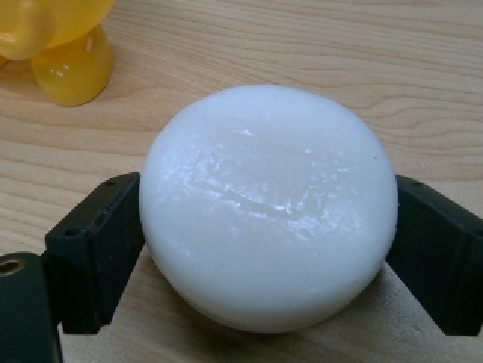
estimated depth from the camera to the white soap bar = 2.8 in
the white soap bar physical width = 2.2 in
